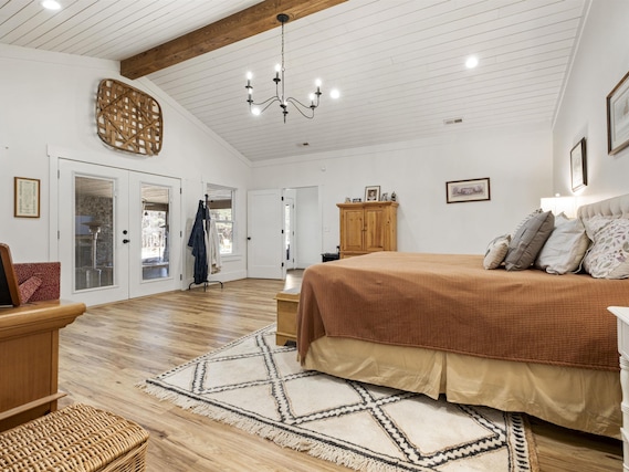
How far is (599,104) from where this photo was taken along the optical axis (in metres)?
2.63

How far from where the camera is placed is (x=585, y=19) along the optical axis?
3016 mm

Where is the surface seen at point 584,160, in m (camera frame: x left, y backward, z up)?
(-2.59, -2.99, 0.72)

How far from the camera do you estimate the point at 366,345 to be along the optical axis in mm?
2020

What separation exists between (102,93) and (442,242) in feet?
18.1

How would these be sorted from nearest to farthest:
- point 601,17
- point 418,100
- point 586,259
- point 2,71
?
point 586,259 → point 601,17 → point 2,71 → point 418,100

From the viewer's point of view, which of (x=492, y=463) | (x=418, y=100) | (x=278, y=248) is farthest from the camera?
(x=278, y=248)

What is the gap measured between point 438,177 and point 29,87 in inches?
223

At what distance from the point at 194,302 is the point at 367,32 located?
13.6 ft

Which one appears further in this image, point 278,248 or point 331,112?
point 278,248

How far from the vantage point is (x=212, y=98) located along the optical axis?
5.30m

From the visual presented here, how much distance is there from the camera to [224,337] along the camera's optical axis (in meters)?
3.06

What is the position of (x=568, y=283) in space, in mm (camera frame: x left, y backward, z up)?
(-1210, -1484, -226)

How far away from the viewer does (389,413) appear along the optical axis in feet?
5.70

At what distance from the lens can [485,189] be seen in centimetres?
504

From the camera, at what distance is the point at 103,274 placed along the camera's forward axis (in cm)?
466

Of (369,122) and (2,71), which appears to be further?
(369,122)

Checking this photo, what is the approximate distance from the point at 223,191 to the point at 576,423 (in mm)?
6474

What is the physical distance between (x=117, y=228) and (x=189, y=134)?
2.07m

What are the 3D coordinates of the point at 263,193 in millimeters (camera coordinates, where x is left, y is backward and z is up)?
(1088, -7011, 908)

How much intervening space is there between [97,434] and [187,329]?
2545 mm

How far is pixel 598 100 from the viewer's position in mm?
2655
